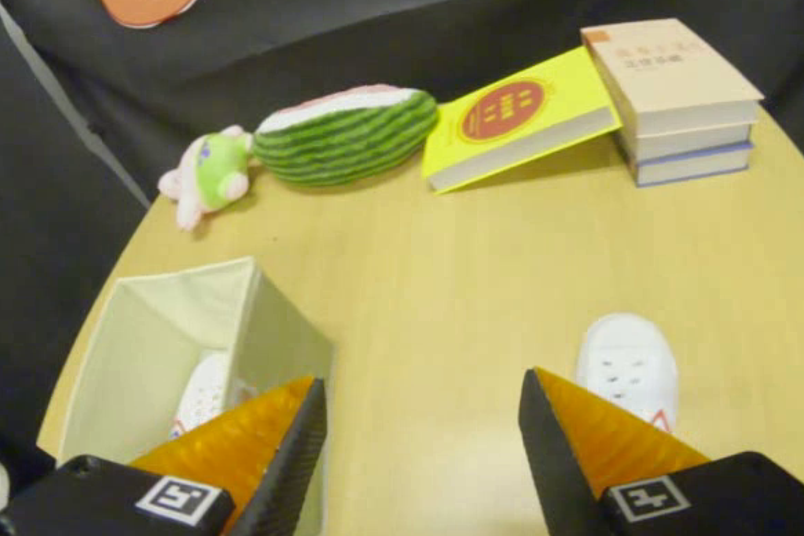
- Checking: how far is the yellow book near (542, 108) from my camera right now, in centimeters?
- 54.3 centimeters.
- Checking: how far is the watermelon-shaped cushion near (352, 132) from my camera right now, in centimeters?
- 59.4 centimeters.
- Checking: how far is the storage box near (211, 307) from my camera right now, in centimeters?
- 38.7 centimeters.
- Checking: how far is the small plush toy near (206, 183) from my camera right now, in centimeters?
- 65.5 centimeters.
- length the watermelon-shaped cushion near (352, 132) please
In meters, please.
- Around 0.275 meters, longest side.
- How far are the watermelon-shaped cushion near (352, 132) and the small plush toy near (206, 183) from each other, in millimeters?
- About 270 millimeters apart.
